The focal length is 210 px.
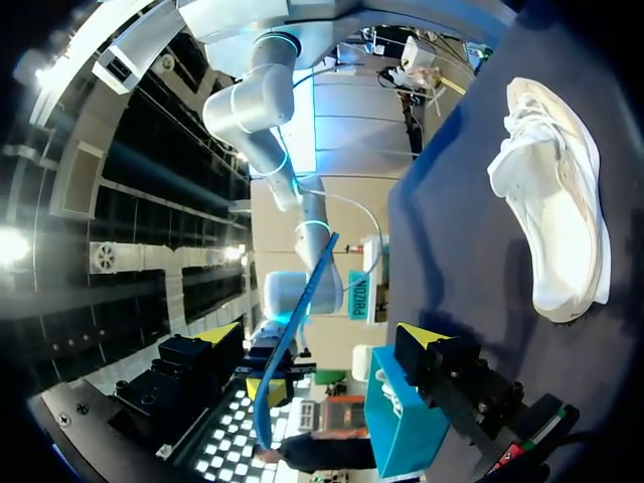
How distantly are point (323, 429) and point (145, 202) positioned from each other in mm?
5779

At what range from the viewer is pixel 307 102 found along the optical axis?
1.558m

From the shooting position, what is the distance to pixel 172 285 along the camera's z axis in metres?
4.471

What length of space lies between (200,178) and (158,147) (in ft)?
5.568

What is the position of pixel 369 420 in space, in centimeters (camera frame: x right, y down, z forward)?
(18.2, 63.6, 57.2)

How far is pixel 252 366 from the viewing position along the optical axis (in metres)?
0.260

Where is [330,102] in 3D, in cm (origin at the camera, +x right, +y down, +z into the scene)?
(12.4, -173.3, 213.1)

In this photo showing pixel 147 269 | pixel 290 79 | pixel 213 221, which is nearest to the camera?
pixel 290 79

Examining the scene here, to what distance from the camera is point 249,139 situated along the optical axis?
0.399m

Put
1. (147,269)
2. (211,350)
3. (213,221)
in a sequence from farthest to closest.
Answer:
(213,221), (147,269), (211,350)

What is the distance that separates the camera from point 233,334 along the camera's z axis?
0.310 feet

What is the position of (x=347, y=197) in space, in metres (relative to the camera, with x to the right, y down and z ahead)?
(0.283, -0.502, 2.142)

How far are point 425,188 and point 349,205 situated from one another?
5.283 ft

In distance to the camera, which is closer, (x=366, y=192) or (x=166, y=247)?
(x=366, y=192)

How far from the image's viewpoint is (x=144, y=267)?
3642mm

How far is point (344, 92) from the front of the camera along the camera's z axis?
212.2 cm

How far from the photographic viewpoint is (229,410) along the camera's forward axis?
4806 millimetres

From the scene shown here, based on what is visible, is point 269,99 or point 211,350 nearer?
point 211,350

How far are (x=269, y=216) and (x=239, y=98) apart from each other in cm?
195.2

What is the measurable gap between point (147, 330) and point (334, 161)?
5353mm

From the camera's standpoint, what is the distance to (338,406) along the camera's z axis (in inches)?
111.54

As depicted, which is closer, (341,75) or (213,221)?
(341,75)

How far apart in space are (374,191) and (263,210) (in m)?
1.202
